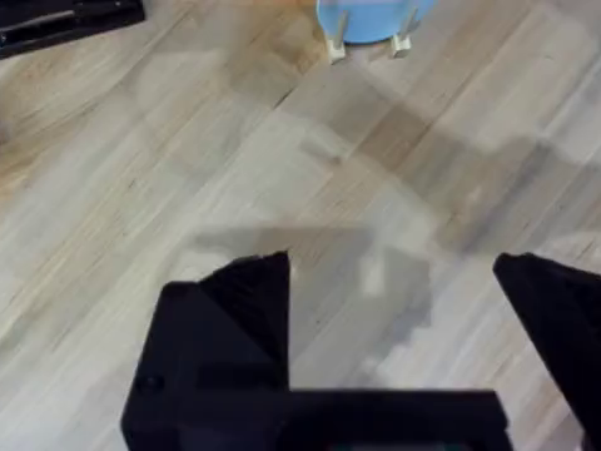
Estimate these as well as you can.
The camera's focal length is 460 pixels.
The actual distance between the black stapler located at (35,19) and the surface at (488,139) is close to 465 millimeters.
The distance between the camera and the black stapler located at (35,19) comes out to 434 millimeters.
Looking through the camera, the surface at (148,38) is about 472 millimeters away.
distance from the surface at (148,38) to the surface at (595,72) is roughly 473 millimeters
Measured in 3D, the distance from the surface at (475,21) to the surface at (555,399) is 394 millimeters.
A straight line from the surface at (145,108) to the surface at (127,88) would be 29 millimeters long.
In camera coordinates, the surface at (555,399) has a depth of 449 millimeters.
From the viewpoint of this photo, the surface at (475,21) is 494 millimeters away.
